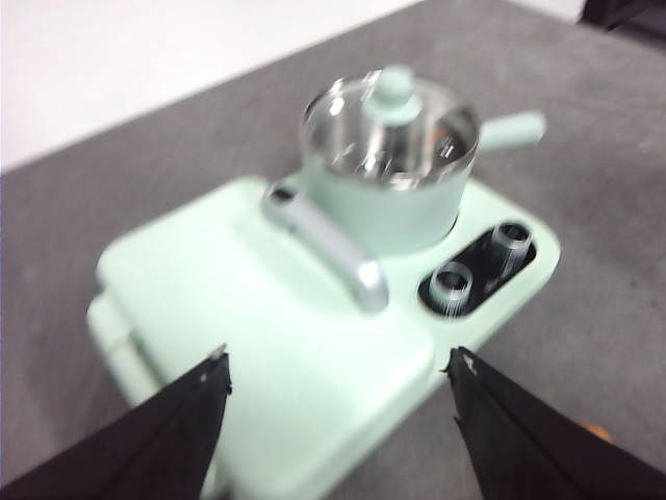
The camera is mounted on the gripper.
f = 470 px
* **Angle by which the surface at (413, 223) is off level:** 88 deg
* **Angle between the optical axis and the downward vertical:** 42 deg
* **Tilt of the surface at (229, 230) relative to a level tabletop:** 2 deg
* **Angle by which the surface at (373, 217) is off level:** 89 deg
